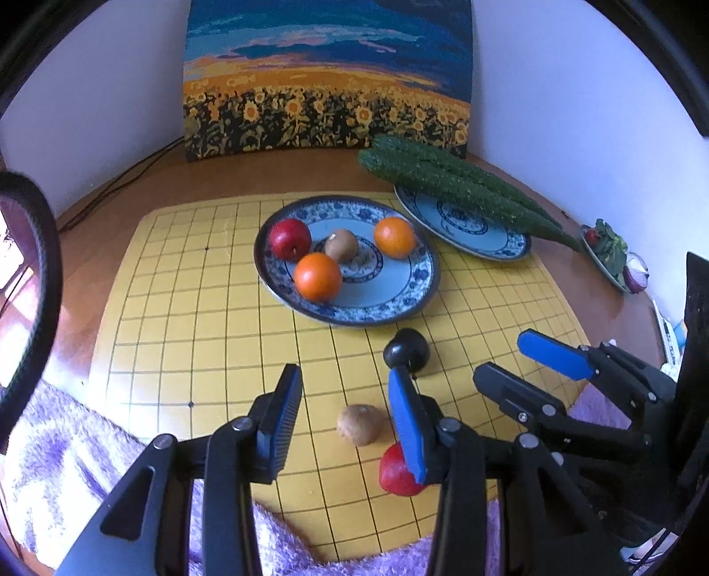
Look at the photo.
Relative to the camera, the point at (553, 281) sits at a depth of 0.258 meters.
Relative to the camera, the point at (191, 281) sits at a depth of 0.191 meters.
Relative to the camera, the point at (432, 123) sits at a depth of 0.385 meters.
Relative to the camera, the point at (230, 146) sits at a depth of 0.327 meters.
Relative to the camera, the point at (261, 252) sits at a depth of 0.198 meters.
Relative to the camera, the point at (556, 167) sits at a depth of 0.378 meters.
